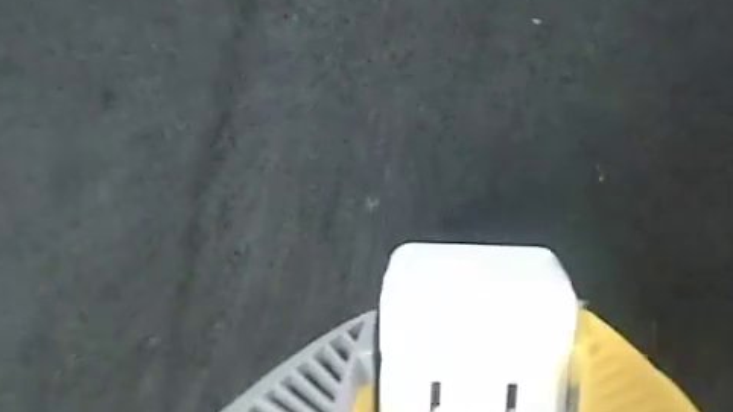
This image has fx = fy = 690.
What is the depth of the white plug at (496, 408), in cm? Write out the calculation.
Actual span ≈ 3.0 cm
Edge pixels: (379, 405), (565, 410)
Span in pixels = √((565 - 379)² + (410 - 405)²) = 186 px
Depth = focal length · actual span / span in pixels = 690 · 3.0 / 186 = 11.1 cm
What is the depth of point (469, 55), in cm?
11.3
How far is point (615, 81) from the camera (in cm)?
11.4
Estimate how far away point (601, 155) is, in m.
0.118
